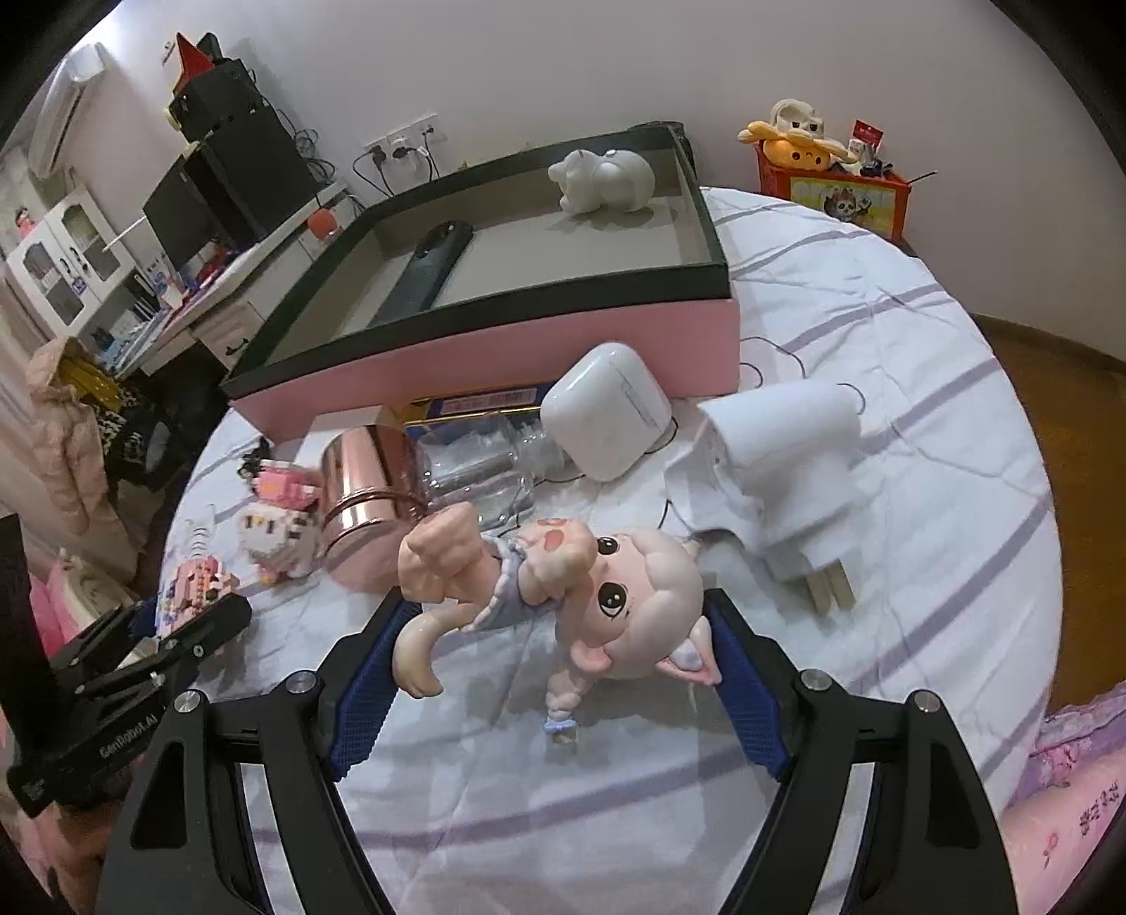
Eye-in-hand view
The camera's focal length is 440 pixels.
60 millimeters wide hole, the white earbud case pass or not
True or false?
true
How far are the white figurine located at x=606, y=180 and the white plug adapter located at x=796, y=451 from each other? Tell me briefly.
Close to 239 millimeters.
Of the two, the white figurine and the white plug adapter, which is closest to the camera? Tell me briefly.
The white plug adapter is closer to the camera.
